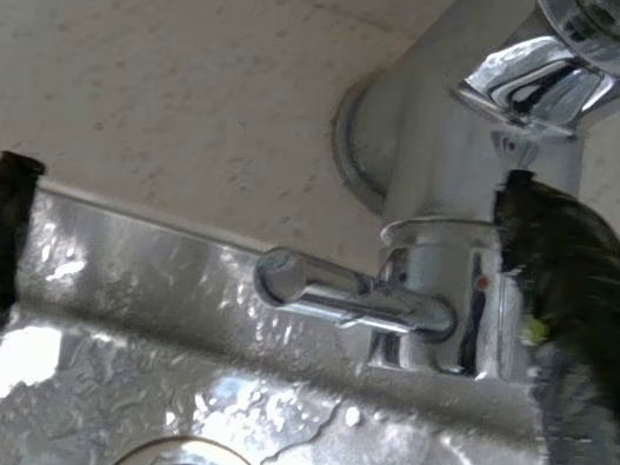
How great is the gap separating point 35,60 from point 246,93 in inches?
2.75

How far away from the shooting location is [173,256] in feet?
0.90

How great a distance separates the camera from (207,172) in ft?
0.82

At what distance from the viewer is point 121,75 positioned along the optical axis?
0.812 feet

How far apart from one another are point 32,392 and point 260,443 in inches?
5.23

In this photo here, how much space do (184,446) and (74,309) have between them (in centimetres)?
10.0

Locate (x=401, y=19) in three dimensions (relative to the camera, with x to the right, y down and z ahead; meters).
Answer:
(0.029, -0.070, 0.266)

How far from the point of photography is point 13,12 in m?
0.24

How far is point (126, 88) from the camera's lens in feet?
0.81

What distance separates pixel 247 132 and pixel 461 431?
289mm

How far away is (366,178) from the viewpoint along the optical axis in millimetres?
253

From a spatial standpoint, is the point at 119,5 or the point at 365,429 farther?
the point at 365,429

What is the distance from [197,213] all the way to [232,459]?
0.23 meters

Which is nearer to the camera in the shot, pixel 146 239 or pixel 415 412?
pixel 146 239

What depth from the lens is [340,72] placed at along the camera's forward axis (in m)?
0.26

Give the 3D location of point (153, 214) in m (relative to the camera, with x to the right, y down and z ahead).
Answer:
(-0.051, -0.005, 0.246)

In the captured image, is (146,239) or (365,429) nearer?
(146,239)

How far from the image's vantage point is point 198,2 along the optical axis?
255 millimetres

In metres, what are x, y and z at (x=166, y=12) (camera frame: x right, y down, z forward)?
(-0.048, -0.073, 0.253)

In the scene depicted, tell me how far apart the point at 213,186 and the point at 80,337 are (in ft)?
0.68

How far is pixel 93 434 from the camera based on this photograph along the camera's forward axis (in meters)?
0.41
